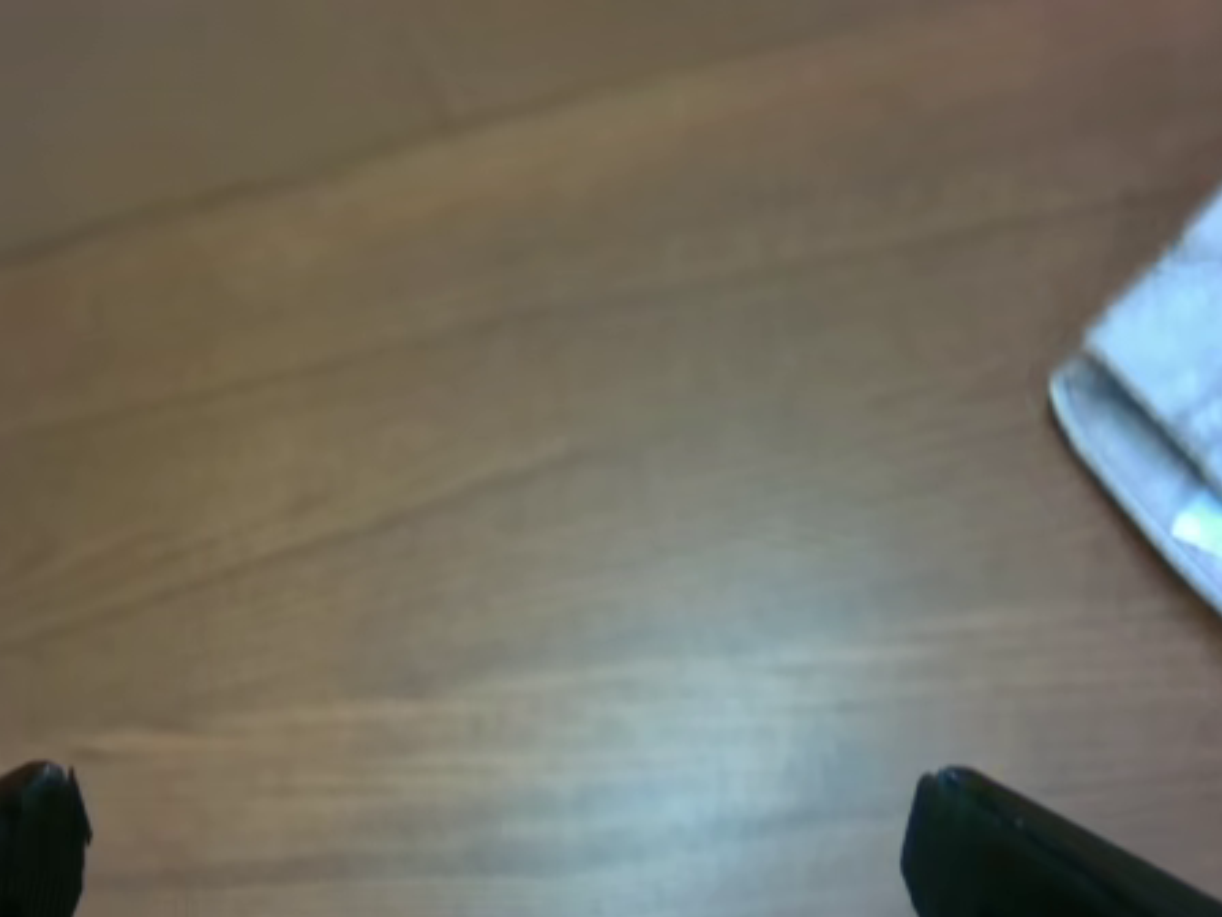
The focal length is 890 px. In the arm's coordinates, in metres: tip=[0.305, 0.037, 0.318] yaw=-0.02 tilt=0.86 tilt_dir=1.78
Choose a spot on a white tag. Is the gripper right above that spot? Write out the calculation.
White tag: pixel (1206, 528)
Spot straight below the gripper: (686, 852)
Offset right in the picture ≈ 0.215 m
Offset up in the picture ≈ 0.118 m
Picture right, in the arm's axes = (cos(yaw), sin(yaw)) = (cos(-0.02), sin(-0.02)) = (1.000, -0.020)
Picture up, in the arm's axes = (-sin(yaw), cos(yaw)) = (0.020, 1.000)
Move = offset right × picture right + offset up × picture up = 0.215 × (1.000, -0.020) + 0.118 × (0.020, 1.000) = (0.217, 0.114) m
Goal = tip + move = (0.305, 0.037) + (0.217, 0.114) = (0.522, 0.151) m
Distance to move = √(0.217² + 0.114²) = 0.245 m
Lined up (within 0.02 m)? 0.245 ≥ 0.02, so no
